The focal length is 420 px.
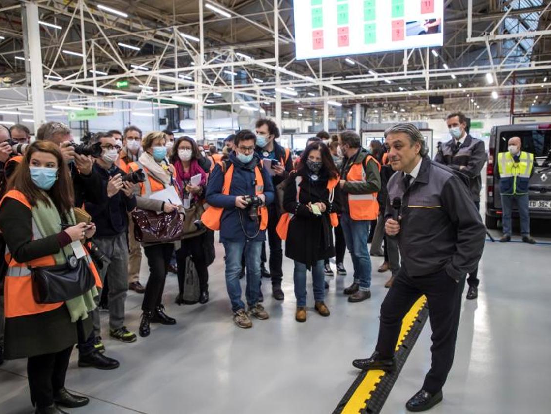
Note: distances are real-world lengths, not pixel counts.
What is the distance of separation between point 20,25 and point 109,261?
13545 mm

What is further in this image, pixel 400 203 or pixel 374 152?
pixel 374 152

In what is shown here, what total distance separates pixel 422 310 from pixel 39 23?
11702 mm

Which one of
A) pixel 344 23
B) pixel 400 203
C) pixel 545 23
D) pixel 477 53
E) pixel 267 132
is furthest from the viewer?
pixel 477 53

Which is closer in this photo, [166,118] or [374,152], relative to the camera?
[374,152]

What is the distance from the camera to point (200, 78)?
13.6 meters

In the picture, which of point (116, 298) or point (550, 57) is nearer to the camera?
point (116, 298)

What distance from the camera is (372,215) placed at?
3903 mm

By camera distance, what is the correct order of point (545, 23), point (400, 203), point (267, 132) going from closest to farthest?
1. point (400, 203)
2. point (267, 132)
3. point (545, 23)

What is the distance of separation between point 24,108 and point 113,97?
3.53 metres

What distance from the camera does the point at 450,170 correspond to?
7.42 ft

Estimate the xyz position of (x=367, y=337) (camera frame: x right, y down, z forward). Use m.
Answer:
(0.70, 0.99, 3.24)

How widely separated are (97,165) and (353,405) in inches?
87.1

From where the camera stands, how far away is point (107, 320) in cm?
363

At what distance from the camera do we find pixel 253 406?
93.1 inches

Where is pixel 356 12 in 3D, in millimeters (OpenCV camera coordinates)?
(1195, -2849, 6252)

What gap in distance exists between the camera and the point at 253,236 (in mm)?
3453

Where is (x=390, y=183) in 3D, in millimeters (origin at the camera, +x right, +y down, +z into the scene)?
(693, -143, 2563)

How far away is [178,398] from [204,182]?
86.6 inches

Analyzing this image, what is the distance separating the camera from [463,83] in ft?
72.6

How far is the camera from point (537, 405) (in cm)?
234

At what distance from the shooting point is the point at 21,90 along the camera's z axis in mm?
20377

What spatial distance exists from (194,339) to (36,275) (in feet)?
5.12
